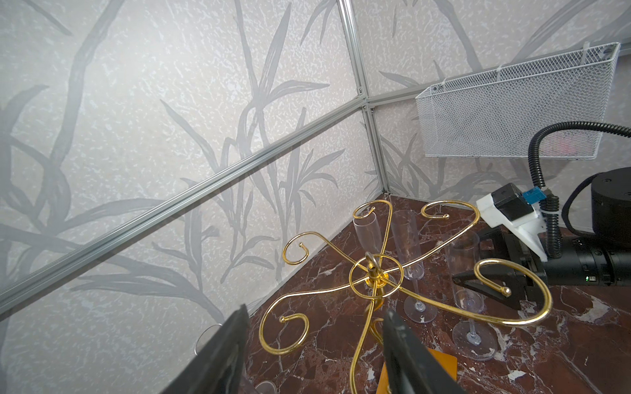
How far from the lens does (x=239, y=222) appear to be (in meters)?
0.664

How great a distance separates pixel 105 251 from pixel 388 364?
1.959 feet

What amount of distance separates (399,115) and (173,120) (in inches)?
28.53

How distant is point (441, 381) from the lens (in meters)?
0.059

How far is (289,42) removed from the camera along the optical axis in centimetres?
67.9

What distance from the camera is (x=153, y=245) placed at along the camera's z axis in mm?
543

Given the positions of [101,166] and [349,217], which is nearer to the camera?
[101,166]

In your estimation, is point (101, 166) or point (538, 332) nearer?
point (538, 332)

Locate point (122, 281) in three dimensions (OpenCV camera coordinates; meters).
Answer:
(-0.448, 0.187, 0.515)

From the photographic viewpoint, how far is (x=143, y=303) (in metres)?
0.545

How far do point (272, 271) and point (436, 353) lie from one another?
1.660 feet

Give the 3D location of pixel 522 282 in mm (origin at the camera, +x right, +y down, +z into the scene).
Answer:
(258, 100, 274)

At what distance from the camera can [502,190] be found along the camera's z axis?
0.926ft

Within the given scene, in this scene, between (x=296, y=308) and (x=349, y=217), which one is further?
(x=349, y=217)

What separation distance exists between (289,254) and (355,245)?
23.8cm

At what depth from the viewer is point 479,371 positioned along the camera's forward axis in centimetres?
39.1

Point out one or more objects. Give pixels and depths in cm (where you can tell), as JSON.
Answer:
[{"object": "wine glass", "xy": [468, 299]}, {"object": "rack", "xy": [374, 273], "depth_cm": 23.3}]

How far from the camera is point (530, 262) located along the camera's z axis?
0.916ft
